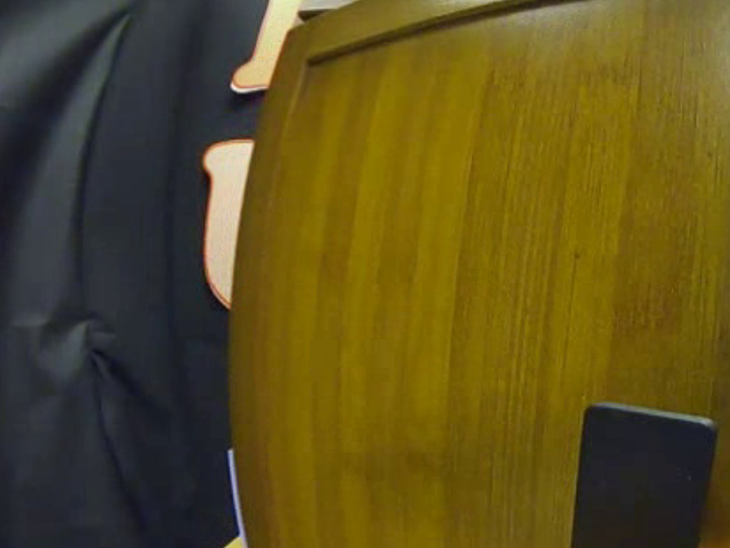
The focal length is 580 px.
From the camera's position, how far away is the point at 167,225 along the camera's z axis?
986mm

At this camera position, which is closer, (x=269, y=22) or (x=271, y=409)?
(x=271, y=409)

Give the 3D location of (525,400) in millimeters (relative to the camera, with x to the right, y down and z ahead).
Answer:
(49, 45, 169)

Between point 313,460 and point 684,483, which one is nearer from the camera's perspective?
point 684,483

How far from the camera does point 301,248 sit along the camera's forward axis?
25.9 cm

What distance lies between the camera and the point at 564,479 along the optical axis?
0.514 ft

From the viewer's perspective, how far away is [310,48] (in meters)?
0.276

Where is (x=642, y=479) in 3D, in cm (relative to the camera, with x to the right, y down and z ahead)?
(5.3, 4.8, 9.6)

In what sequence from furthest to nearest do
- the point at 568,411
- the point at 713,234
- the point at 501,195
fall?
the point at 501,195
the point at 568,411
the point at 713,234

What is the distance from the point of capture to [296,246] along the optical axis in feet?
0.860

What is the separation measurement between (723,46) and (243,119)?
34.72 inches

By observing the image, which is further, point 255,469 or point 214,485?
point 214,485

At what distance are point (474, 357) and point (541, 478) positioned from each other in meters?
0.050

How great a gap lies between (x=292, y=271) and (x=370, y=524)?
12.9 cm

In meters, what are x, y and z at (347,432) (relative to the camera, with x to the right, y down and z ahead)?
(-0.011, 0.073, 0.230)

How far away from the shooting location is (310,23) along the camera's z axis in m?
0.281

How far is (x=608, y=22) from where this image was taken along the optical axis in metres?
0.158

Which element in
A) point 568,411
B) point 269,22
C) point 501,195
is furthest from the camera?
point 269,22

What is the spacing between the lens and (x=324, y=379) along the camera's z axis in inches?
9.53

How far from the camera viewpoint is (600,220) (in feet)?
0.510

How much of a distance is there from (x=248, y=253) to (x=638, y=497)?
0.772 ft

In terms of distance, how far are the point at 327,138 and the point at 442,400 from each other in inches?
5.53

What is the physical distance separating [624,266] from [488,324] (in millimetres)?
52
